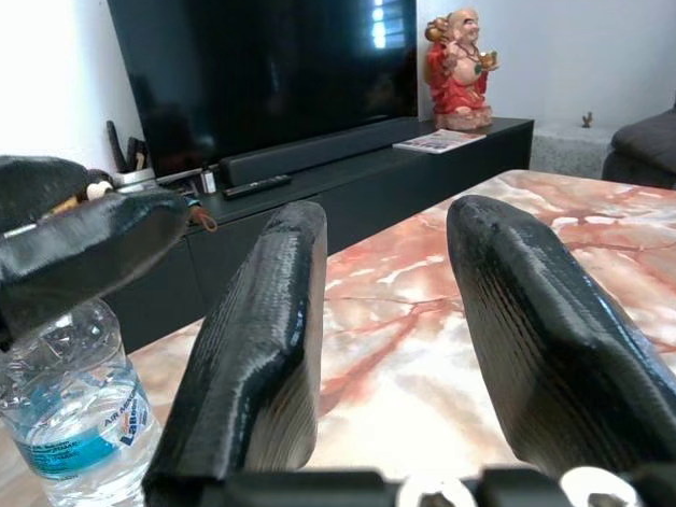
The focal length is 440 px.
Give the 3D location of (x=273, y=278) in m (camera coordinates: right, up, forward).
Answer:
(-0.009, -0.004, 0.064)

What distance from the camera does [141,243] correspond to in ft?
0.465

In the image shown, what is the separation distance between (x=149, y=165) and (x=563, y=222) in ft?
3.520

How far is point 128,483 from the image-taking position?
20.4 centimetres

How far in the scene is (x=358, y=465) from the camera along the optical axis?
0.716 ft

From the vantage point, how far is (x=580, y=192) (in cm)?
54.3

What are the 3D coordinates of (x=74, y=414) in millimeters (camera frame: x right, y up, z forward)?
(-106, -65, 178)

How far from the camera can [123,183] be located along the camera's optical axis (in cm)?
113.4

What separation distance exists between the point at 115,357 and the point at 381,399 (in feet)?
0.481

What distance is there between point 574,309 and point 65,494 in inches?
8.67

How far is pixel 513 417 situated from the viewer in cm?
7.3

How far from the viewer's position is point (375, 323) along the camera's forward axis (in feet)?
1.084

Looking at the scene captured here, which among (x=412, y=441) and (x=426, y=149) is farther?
(x=426, y=149)

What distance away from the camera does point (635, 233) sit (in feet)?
1.401

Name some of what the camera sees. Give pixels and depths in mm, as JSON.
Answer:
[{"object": "bottle", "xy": [76, 424], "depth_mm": 178}]

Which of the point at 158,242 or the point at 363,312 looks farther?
the point at 363,312

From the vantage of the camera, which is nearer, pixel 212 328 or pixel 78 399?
pixel 212 328

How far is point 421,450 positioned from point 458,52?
155.1 centimetres
